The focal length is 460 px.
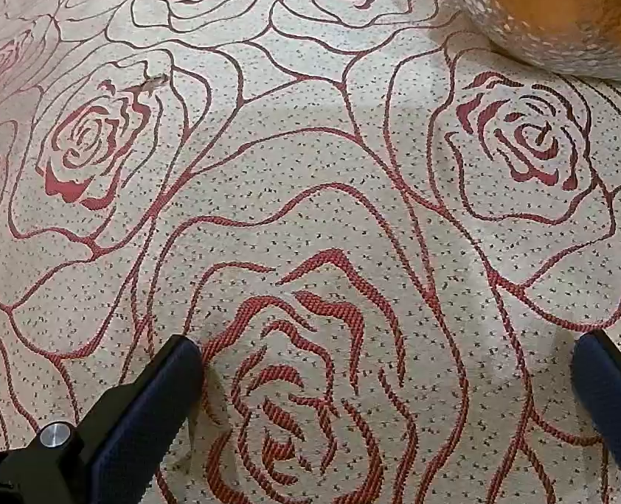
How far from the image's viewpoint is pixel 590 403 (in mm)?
88

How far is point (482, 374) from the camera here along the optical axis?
0.106m

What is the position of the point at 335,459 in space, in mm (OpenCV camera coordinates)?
(5, 50, 101)

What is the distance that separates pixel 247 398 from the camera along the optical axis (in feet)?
0.370

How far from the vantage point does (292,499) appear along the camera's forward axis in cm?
9.8

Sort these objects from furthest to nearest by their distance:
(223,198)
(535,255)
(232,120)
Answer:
(232,120) → (223,198) → (535,255)

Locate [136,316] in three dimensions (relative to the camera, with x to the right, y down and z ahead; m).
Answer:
(-0.053, 0.020, 0.130)

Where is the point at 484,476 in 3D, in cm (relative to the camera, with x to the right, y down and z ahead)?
(3.9, 5.4, 9.3)

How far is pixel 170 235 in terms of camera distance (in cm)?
14.4

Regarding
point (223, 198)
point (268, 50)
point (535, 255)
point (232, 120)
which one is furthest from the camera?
point (268, 50)

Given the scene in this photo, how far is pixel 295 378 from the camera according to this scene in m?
0.114

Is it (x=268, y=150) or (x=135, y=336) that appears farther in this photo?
(x=268, y=150)

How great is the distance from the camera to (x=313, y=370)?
0.375ft

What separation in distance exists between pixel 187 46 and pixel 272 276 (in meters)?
0.140

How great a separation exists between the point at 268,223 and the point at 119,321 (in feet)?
0.184

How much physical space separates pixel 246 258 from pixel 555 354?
0.091m

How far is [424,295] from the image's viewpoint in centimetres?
12.0

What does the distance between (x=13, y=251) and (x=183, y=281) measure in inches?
3.22

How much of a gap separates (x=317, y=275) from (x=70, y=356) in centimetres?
8.2

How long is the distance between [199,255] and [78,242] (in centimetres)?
5.1

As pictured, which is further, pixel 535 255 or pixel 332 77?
pixel 332 77

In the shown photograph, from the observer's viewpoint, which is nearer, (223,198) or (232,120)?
(223,198)

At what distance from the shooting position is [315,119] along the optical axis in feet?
0.532
